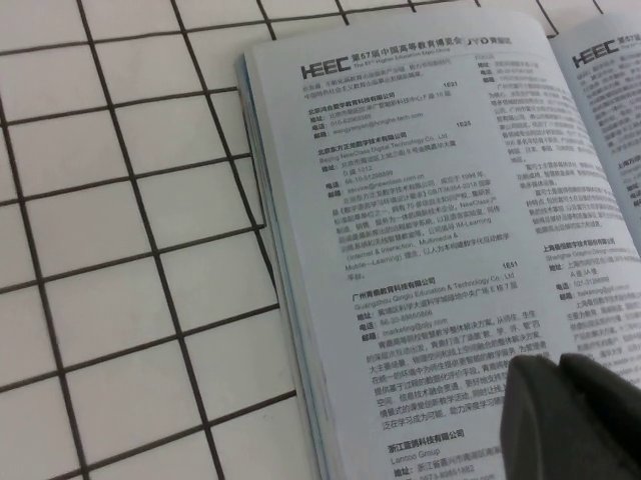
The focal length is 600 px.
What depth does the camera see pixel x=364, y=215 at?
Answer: 12.6 in.
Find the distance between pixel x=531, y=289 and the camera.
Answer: 12.1 in.
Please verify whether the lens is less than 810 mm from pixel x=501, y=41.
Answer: Yes.
